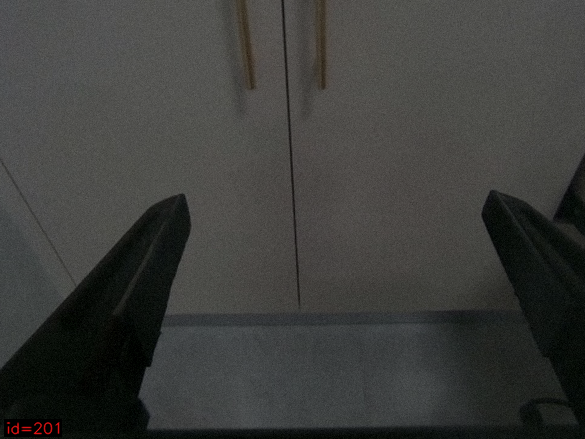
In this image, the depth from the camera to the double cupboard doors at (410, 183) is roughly 56.5 cm.
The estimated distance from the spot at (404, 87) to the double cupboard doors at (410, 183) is 14.5 cm.
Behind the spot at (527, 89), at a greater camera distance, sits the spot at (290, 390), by 28.5 cm.
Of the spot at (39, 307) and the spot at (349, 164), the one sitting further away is the spot at (39, 307).
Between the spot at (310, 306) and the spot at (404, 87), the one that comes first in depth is the spot at (404, 87).
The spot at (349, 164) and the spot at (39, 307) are 56.8 cm apart.
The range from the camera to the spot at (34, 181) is 57.2 cm.
